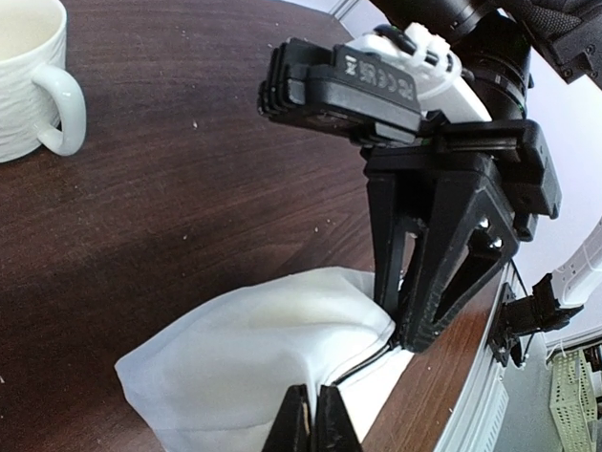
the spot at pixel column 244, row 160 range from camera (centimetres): 29.3
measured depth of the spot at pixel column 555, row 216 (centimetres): 12.6
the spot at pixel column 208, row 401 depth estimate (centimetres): 11.8
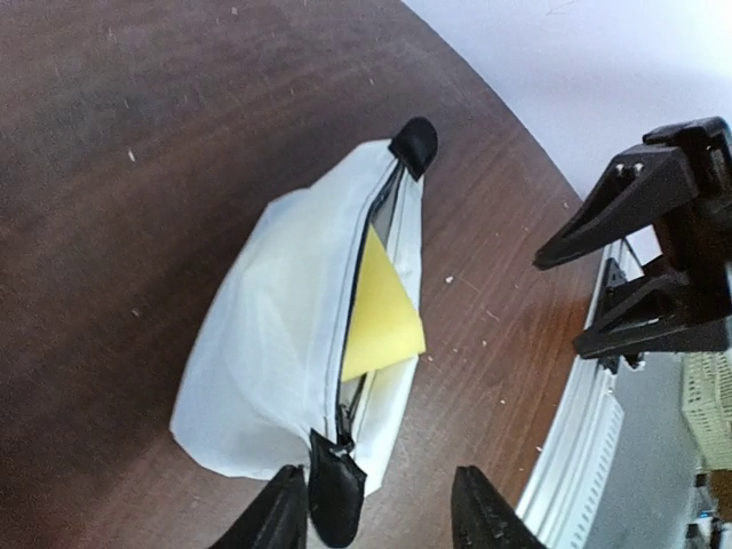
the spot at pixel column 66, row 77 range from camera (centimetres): 20.7
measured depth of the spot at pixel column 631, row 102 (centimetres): 46.5
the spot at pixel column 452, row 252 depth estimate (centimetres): 34.8
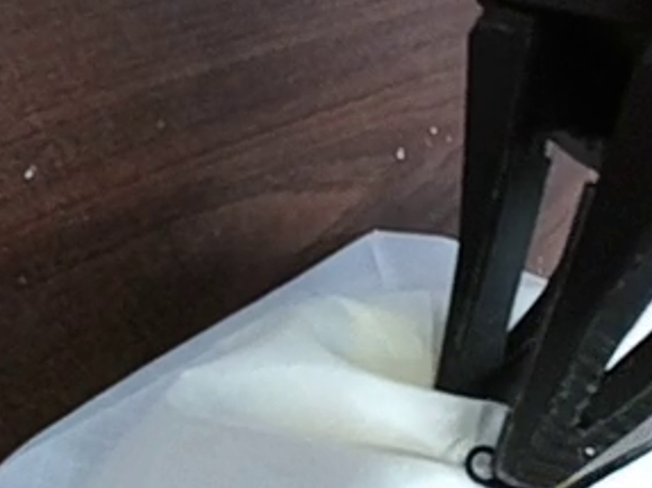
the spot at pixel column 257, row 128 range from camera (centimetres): 23.5
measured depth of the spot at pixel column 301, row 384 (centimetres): 12.9
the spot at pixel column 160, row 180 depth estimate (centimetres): 21.0
